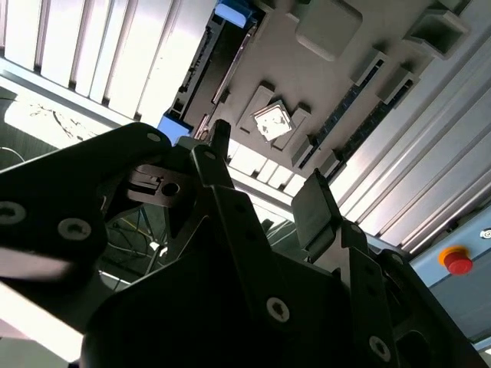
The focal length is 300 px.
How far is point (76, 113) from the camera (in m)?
0.362
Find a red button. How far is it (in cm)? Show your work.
Pixel: (458, 263)
Opposite edges: (458, 251), (458, 274)
Apparent span = 274 − 251 = 23 px
Actual span ≈ 2.9 cm
Depth = focal length × actual span / apparent span = 300 × 2.9 / 23 = 37.8 cm
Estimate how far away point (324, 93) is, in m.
0.323
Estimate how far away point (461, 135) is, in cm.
34.5
